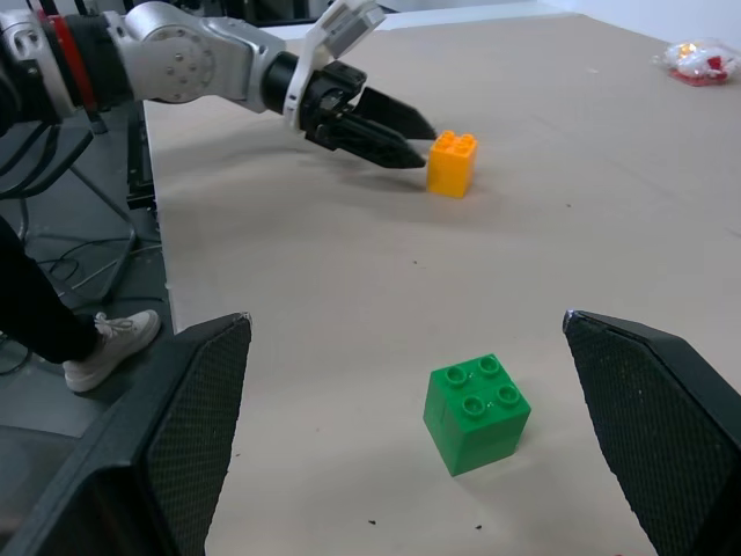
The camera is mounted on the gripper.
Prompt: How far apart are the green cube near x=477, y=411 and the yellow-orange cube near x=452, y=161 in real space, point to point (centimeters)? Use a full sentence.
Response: The segment joining the green cube near x=477, y=411 and the yellow-orange cube near x=452, y=161 has a length of 21.4 cm.

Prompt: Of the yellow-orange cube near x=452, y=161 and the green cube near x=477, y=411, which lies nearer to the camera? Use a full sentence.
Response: Of the two, the yellow-orange cube near x=452, y=161 and the green cube near x=477, y=411, the one nearest the camera is the green cube.

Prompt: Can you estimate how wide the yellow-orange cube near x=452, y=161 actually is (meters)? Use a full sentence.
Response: The width of the yellow-orange cube near x=452, y=161 is 0.033 m.

